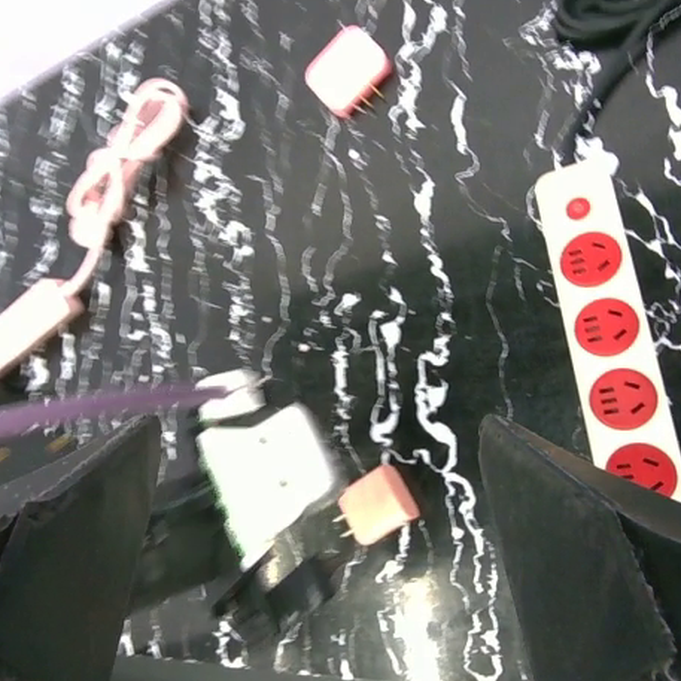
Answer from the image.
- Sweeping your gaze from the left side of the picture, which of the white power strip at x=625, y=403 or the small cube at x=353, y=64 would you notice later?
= the white power strip
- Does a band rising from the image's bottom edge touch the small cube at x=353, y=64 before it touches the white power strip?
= no
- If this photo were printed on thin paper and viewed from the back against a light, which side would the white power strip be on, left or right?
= left
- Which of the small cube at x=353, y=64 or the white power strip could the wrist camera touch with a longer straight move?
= the small cube
